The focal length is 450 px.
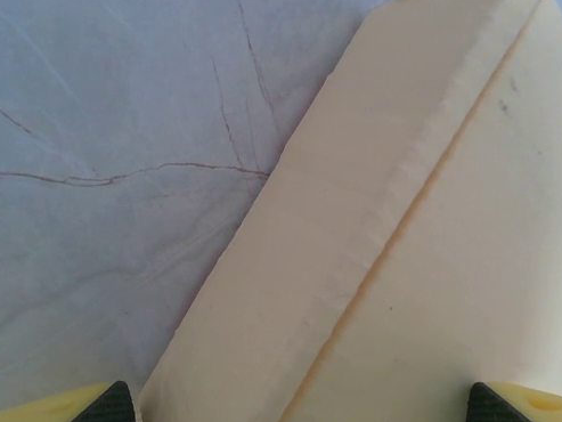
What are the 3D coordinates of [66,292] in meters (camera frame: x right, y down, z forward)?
(-0.042, 0.016, 0.088)

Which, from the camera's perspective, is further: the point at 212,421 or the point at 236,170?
the point at 236,170

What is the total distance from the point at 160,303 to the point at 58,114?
4.3 cm

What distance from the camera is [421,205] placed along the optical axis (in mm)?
69

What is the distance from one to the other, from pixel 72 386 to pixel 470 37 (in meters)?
0.100

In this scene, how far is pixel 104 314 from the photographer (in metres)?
0.093

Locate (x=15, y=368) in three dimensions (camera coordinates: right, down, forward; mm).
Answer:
(-52, 31, 87)

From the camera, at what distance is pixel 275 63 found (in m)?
0.096

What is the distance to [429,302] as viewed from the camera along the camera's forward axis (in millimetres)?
74

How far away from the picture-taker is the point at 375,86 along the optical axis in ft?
0.273

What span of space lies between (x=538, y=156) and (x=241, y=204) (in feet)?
0.194

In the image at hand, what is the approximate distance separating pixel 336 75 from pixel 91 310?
0.233ft

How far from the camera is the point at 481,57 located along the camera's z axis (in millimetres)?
70

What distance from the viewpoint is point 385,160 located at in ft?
0.228

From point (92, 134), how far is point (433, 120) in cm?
6.0

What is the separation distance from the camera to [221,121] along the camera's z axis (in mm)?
94

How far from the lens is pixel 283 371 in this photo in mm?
66

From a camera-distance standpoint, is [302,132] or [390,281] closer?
[390,281]

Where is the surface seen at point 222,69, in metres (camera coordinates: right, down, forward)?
(-0.012, -0.028, 0.091)

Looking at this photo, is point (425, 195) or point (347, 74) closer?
point (425, 195)
